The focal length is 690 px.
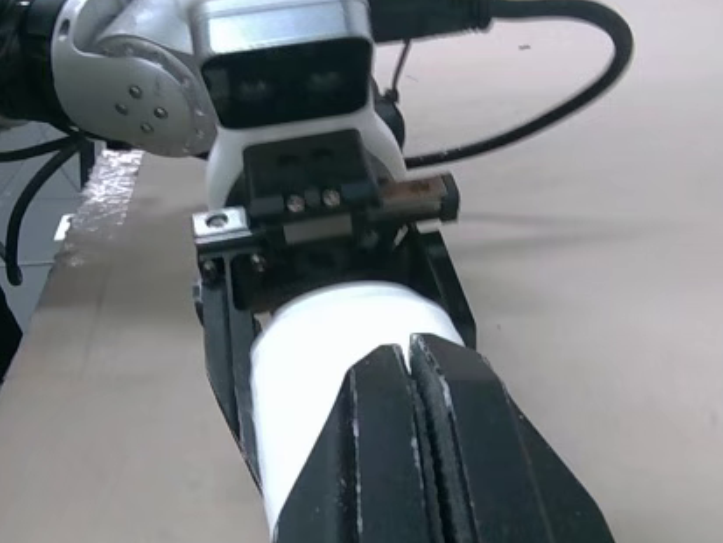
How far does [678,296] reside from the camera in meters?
0.27

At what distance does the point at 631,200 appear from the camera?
1.031 feet

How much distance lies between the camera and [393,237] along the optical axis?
7.72 inches

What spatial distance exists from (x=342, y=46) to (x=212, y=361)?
0.265ft

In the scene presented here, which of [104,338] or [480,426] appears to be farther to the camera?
[104,338]

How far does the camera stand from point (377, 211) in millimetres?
185

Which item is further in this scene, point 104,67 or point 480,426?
point 104,67

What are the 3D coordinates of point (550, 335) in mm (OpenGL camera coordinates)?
(70, -24, -259)

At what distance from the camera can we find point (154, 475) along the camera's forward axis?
0.23 m

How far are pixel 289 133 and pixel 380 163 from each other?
29mm

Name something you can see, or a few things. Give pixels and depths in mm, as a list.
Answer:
- case (317, 358): 126 mm

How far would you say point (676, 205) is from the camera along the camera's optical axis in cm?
31.1

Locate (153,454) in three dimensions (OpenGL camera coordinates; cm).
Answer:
(-7.2, -6.3, -23.5)

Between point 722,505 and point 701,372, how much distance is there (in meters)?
0.05

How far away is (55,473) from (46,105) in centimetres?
14.9

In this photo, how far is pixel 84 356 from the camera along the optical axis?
27.2 centimetres

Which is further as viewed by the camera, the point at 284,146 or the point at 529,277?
the point at 529,277

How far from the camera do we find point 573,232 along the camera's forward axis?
0.30 metres
